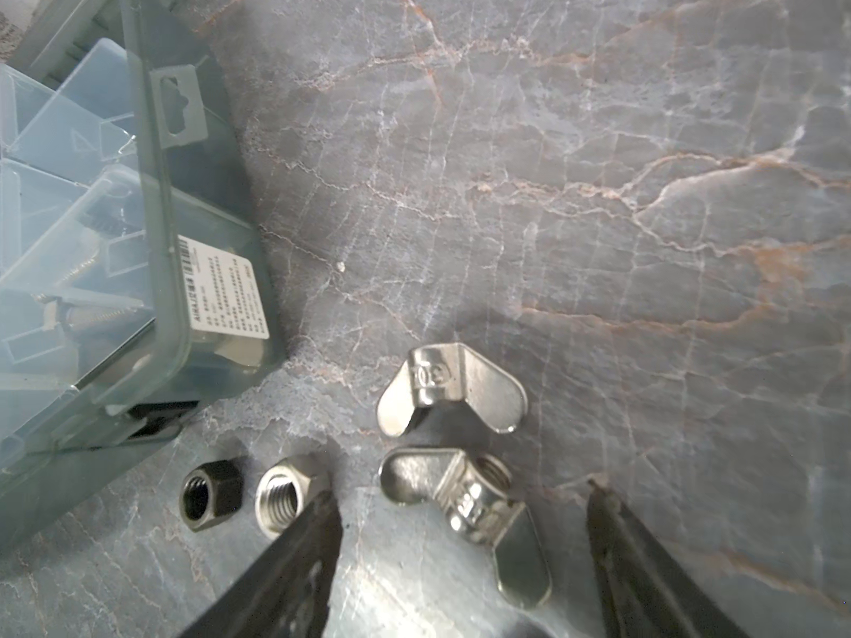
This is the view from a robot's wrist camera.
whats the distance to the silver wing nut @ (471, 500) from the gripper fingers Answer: about 0.5 centimetres
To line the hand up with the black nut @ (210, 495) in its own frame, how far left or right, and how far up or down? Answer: left 9.3 centimetres and down 3.3 centimetres
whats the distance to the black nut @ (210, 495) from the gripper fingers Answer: about 10.4 centimetres
